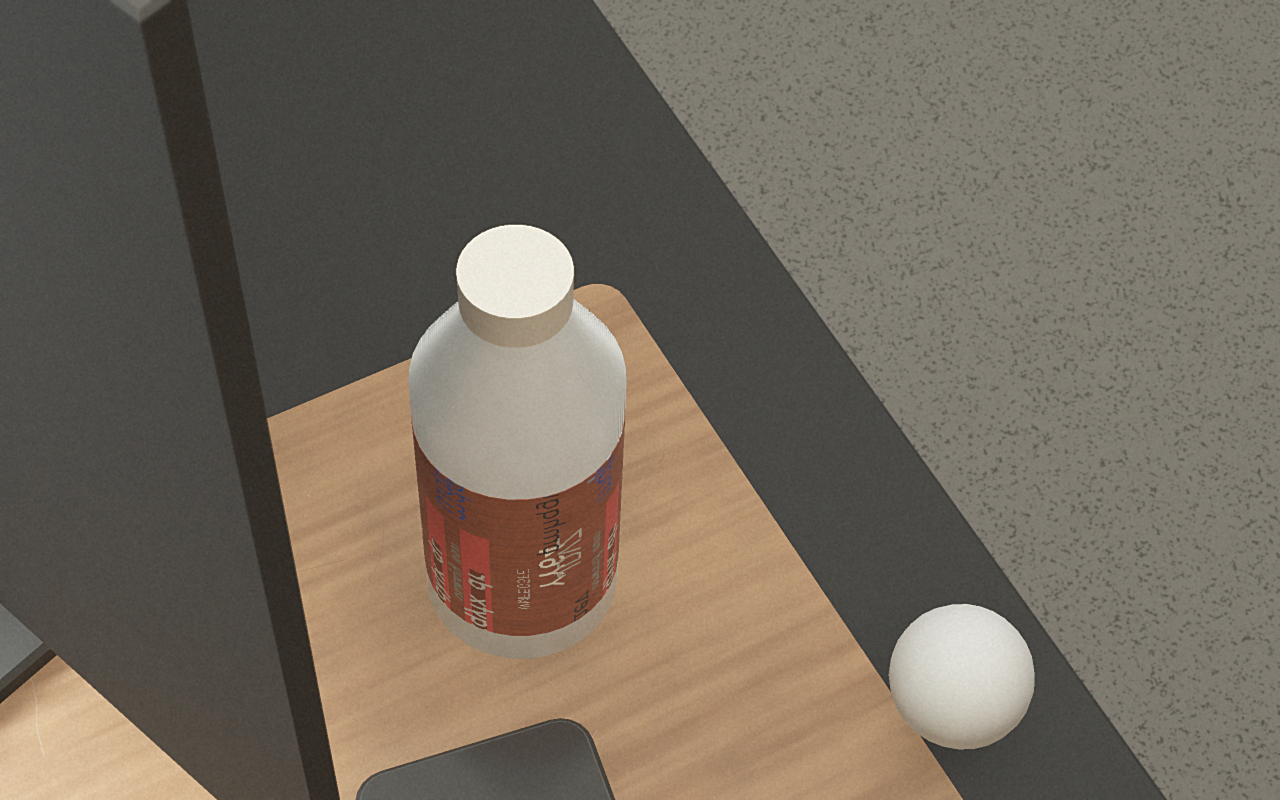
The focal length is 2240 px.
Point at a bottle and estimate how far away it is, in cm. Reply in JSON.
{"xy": [519, 450], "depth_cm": 59.3}
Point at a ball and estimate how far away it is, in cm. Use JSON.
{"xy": [961, 676], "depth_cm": 64.2}
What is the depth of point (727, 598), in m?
0.70
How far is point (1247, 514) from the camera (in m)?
1.71
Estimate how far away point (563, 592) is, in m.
0.66
